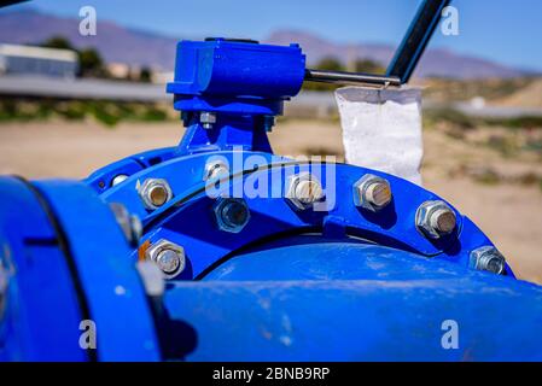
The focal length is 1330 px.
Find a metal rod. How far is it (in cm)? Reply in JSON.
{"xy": [350, 77], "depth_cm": 213.5}
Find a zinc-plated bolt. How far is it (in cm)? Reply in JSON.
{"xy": [167, 257], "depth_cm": 185.3}
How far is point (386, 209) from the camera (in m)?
1.897
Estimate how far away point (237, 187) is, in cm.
181.4
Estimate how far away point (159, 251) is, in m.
1.850
